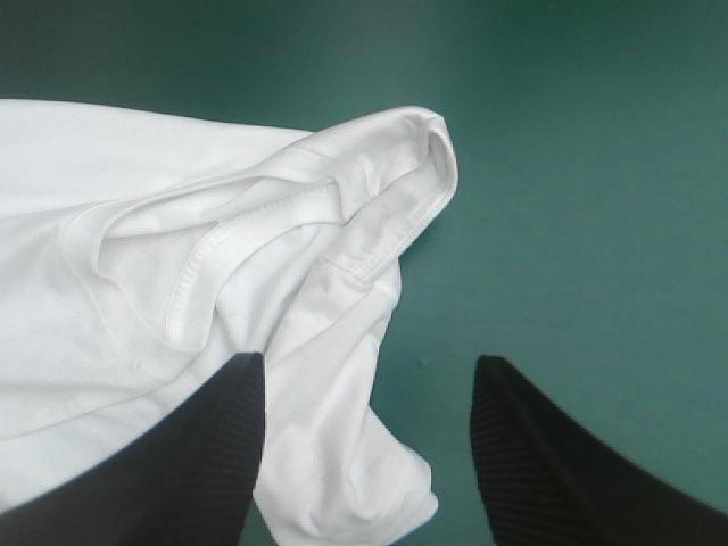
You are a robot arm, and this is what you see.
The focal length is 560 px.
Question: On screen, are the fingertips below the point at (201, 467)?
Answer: No.

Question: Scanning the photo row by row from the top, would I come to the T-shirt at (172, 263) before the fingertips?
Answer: Yes.

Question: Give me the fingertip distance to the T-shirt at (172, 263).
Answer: 24.5 centimetres.

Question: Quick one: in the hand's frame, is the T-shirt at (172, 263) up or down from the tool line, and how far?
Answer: 5.5 centimetres down.

